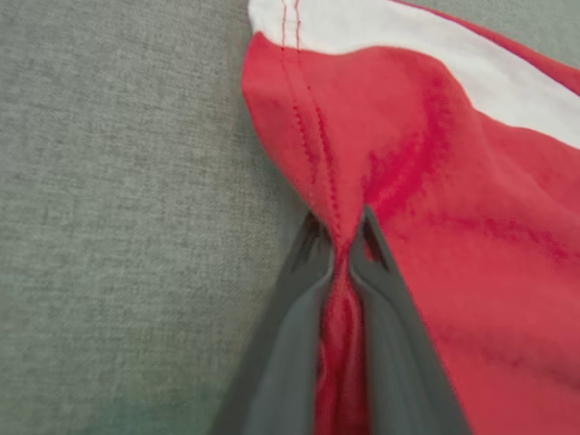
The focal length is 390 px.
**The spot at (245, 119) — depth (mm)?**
About 125 millimeters.

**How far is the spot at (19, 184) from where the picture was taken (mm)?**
It's 100 millimeters away.

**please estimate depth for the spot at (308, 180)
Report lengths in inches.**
About 4 inches.

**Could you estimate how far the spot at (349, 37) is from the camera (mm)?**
Roughly 139 millimeters.

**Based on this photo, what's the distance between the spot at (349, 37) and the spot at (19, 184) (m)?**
Around 0.11 meters.

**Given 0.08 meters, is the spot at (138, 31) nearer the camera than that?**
no

